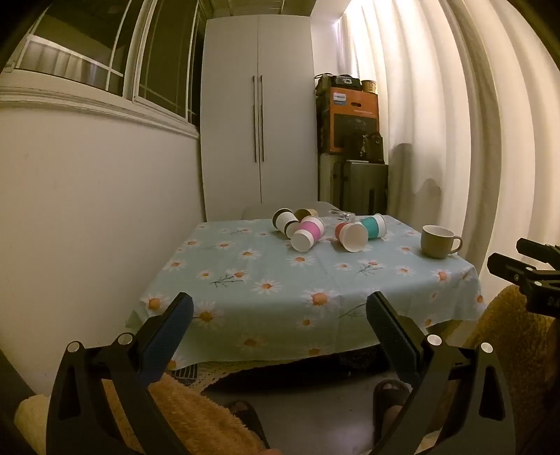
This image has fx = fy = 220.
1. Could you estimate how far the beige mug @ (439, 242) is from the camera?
439 millimeters
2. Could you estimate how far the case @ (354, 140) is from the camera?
1364 millimeters
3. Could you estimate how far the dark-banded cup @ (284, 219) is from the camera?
638 millimeters
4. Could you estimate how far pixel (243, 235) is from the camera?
673 millimeters
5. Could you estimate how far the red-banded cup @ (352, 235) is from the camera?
524 millimeters
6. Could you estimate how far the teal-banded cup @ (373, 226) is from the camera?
580 millimeters
